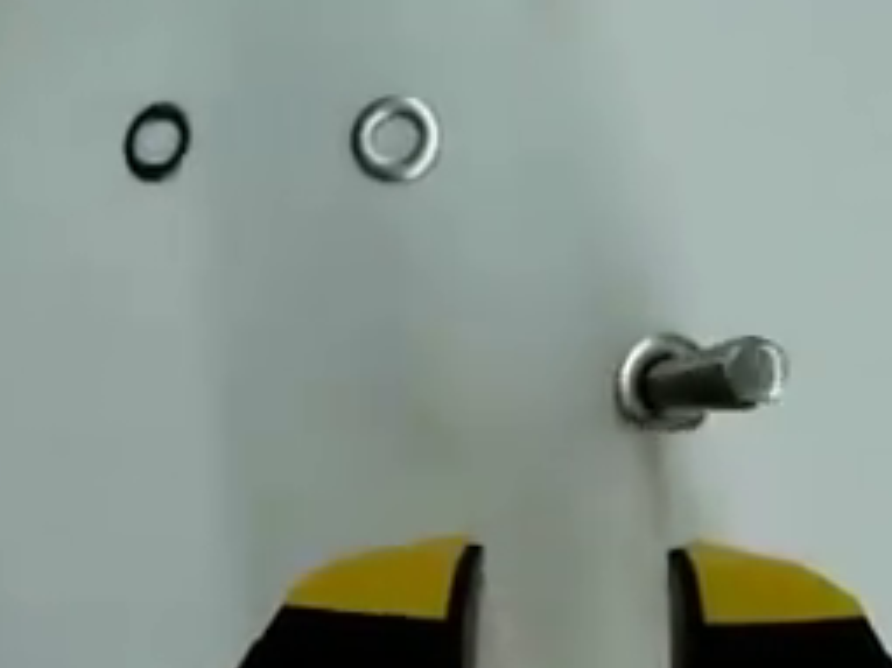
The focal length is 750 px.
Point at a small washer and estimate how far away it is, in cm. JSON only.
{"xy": [397, 113], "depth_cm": 15.7}
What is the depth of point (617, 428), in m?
0.143
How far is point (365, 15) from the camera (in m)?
0.163
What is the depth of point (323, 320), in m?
0.146
